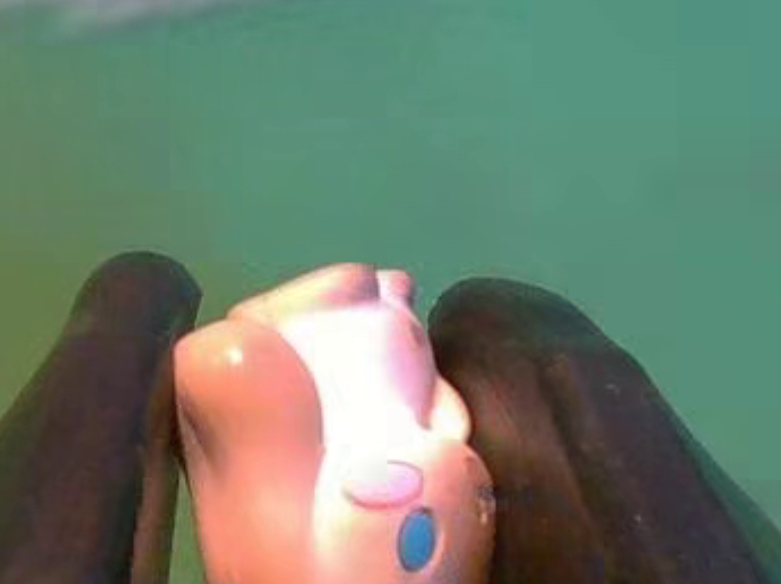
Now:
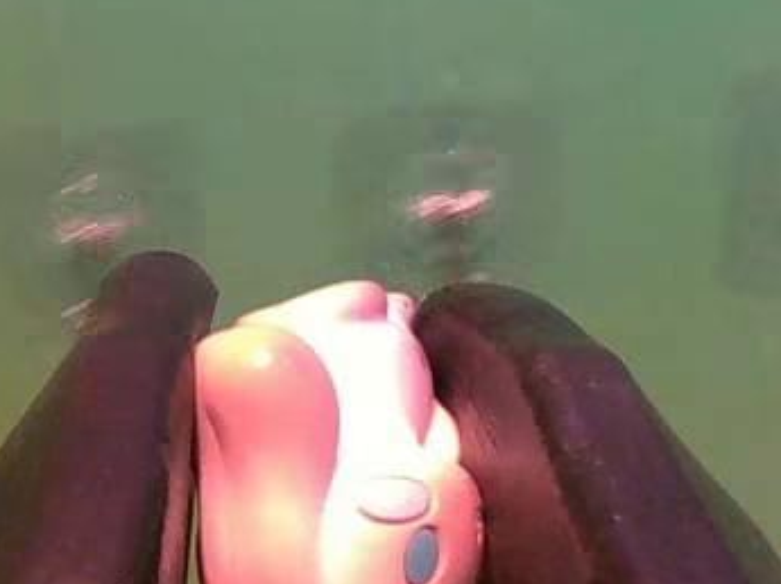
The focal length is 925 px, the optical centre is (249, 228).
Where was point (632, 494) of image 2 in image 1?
on the gripper
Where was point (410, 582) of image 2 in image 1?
moved
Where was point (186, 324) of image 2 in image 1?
on the gripper
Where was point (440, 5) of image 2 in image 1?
hidden
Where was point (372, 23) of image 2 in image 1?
hidden
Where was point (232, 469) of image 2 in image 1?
moved
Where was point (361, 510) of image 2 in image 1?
moved
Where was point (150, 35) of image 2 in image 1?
hidden
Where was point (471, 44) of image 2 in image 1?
hidden
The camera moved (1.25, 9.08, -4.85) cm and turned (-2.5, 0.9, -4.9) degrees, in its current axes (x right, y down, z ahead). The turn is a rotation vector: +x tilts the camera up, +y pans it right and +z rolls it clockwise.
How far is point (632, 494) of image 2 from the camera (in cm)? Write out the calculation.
Match in image 1: it moves with the camera, so can't triangulate
Depth: about 6.1 cm
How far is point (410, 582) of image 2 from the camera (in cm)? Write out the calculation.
Match in image 1: it moved, so can't triangulate
Depth: about 7.1 cm
